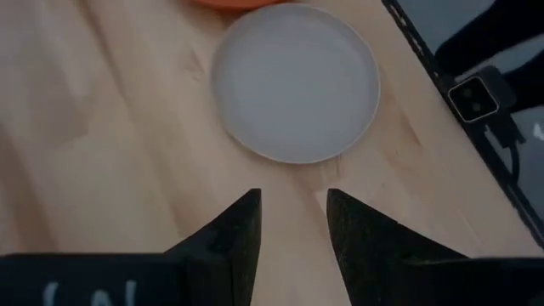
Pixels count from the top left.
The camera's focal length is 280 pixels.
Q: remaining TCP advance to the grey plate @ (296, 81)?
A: Approximately 0.240 metres.
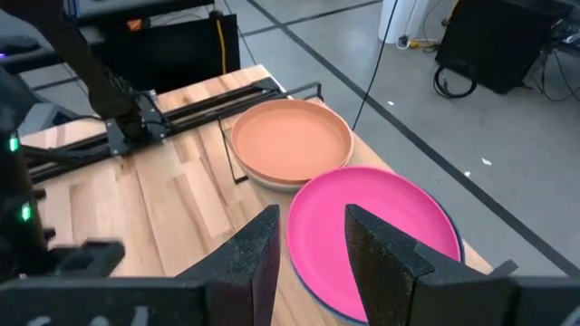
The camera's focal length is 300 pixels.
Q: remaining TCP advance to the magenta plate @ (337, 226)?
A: Approximately 0.212 metres.
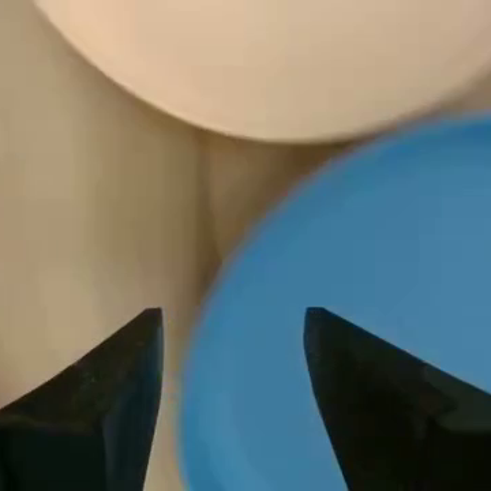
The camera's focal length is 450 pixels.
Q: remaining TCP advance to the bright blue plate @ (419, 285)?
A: Approximately 0.059 metres.
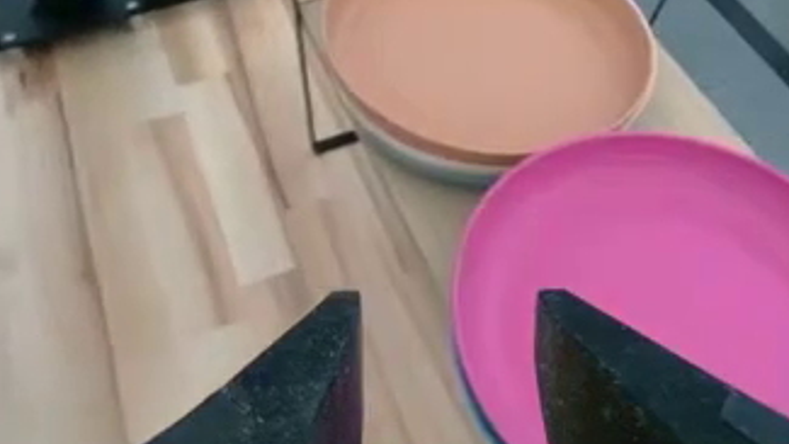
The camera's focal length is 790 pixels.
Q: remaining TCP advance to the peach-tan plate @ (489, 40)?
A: Approximately 0.389 metres.
